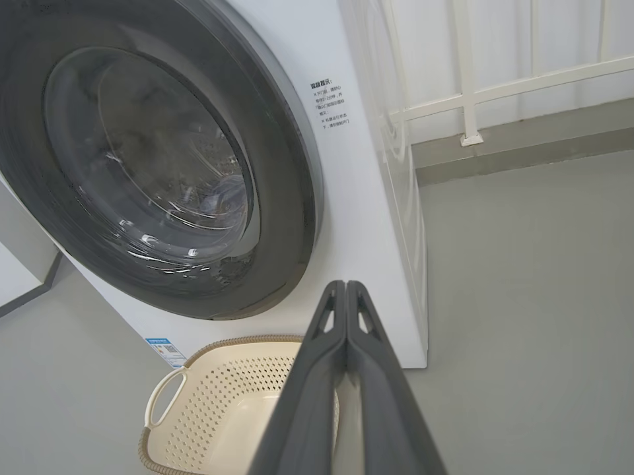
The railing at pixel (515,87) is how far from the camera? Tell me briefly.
The railing at pixel (515,87) lies at roughly 961mm from the camera.

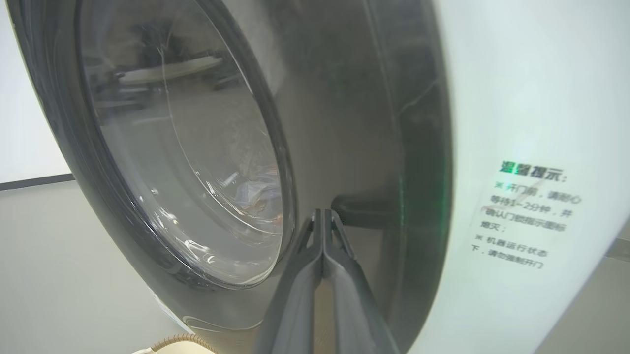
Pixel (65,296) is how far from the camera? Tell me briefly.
Pixel (65,296) lies at roughly 629mm from the camera.

